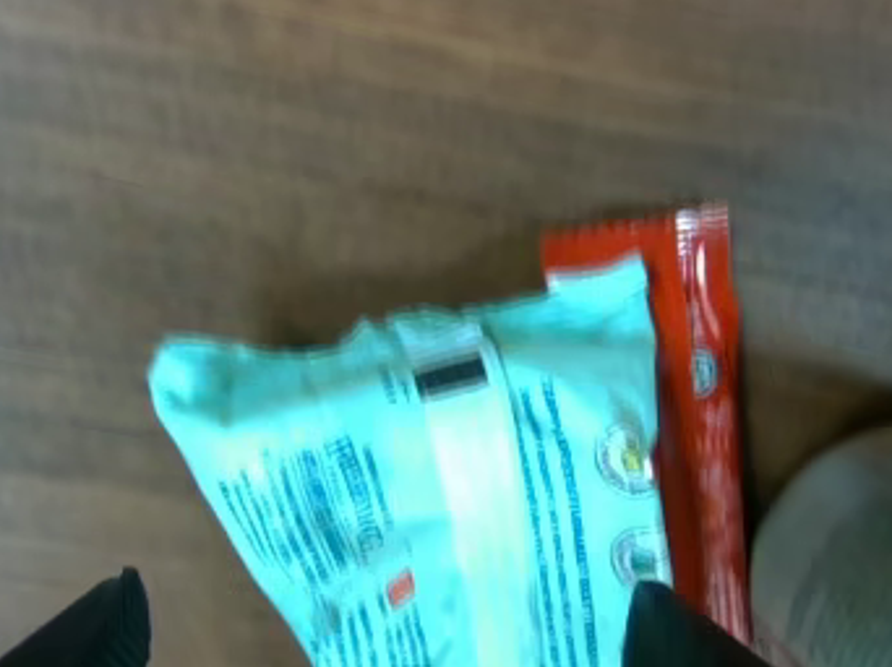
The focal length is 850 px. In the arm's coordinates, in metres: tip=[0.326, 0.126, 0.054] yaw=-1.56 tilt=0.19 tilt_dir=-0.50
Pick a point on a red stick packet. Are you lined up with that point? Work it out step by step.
Red stick packet: pixel (682, 243)
Where the gripper would land: (364, 481)
Error right in the image ≈ 0.057 m
Error up in the image ≈ 0.031 m
Image right, in the arm's axes = (cos(yaw), sin(yaw)) = (cos(-1.56), sin(-1.56)) = (0.011, -1.000)
Image up, in the arm's axes = (-sin(yaw), cos(yaw)) = (1.000, 0.011)
Move = error right · image right + error up · image up = 0.057 · (0.011, -1.000) + 0.031 · (1.000, 0.011) = (0.032, -0.057) m
New position = tip + move = (0.326, 0.126) + (0.032, -0.057) = (0.358, 0.069) m
Length of the move = √(0.032² + (-0.057)²) = 0.065 m
Lined up (within 0.02 m)? 0.065 ≥ 0.02, so no
